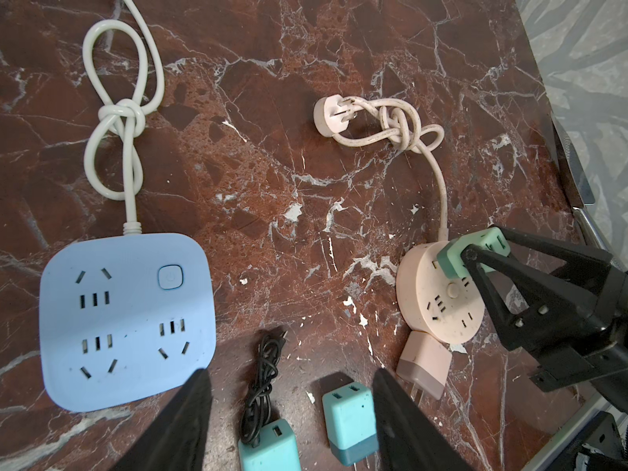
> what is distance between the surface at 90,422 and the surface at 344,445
19 cm.
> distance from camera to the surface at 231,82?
25 cm.
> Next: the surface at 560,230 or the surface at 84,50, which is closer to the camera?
The surface at 84,50.
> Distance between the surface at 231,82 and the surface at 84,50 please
12 cm.
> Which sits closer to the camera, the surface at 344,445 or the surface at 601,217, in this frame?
The surface at 344,445.
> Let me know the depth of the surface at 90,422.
17 cm.
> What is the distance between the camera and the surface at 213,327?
18 cm.
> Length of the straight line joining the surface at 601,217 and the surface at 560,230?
16 cm.
